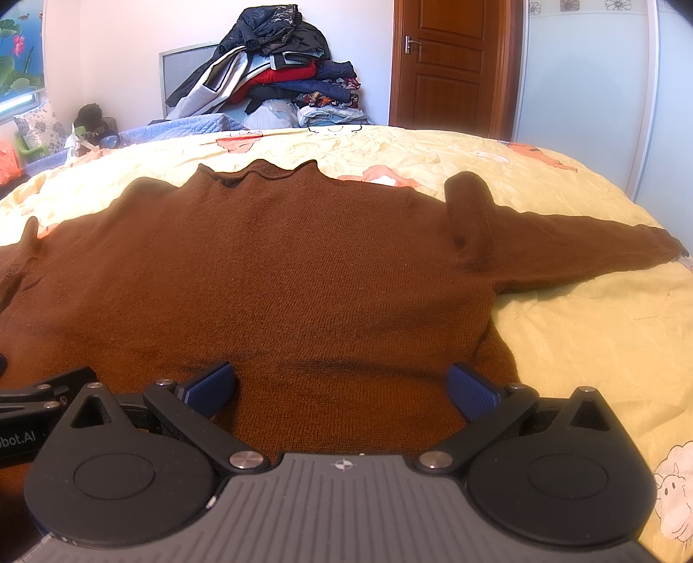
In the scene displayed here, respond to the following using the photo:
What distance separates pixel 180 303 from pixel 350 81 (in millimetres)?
2143

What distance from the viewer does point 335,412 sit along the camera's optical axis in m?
0.11

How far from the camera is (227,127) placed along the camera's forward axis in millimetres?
801

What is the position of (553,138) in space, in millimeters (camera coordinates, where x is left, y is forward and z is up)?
(-789, 916, 569)

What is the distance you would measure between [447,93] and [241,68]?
151.8cm

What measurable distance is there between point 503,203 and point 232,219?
0.26m

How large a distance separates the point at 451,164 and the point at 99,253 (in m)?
0.41

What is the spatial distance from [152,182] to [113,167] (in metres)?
0.26

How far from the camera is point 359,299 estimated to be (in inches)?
5.75

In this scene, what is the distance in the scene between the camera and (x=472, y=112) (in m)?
2.12

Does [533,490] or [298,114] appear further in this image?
[298,114]

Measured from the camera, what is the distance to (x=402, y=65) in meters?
1.89

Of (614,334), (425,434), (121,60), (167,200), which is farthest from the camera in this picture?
(121,60)

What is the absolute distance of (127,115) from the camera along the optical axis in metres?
1.93

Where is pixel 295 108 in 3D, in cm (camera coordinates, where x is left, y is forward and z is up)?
(28.8, 170.2, 109.3)

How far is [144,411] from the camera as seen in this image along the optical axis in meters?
0.07

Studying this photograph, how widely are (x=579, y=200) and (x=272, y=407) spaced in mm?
425

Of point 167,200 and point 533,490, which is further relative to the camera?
point 167,200

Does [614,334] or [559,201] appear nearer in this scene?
[614,334]

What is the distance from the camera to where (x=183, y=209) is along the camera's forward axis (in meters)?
0.25

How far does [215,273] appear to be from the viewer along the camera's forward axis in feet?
0.58

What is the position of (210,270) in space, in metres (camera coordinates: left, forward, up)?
(0.080, 0.180, 0.012)

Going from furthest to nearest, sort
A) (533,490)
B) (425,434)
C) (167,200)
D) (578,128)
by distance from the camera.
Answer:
1. (578,128)
2. (167,200)
3. (425,434)
4. (533,490)
